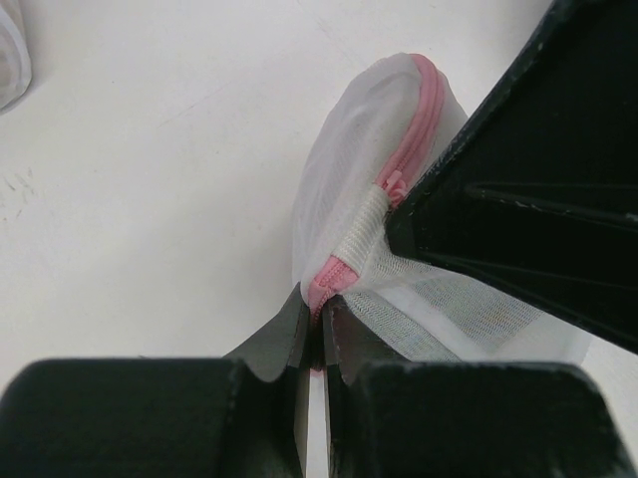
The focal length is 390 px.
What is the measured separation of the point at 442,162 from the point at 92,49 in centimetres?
43.1

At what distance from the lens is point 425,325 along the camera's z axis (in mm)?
160

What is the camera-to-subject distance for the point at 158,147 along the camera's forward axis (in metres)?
0.351

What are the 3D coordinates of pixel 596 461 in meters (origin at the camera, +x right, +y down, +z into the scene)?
(0.020, 0.016, 0.029)

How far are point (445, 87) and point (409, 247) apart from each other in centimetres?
6.7

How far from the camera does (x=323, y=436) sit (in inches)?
10.73

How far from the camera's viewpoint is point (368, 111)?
0.462 ft

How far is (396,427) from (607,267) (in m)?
0.069

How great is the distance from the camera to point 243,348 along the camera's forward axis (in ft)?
0.280

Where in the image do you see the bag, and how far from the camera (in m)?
(359, 178), 0.126 m

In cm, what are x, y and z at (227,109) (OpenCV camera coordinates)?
(-8.6, -12.6, 36.0)

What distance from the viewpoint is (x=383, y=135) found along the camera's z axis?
0.426ft

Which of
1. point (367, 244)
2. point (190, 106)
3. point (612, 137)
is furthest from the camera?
point (190, 106)

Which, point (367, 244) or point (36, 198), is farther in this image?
point (36, 198)

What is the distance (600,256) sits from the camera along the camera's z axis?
0.077 meters

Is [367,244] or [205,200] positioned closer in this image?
[367,244]

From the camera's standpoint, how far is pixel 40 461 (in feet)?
0.095

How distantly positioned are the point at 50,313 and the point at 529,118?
0.356 m
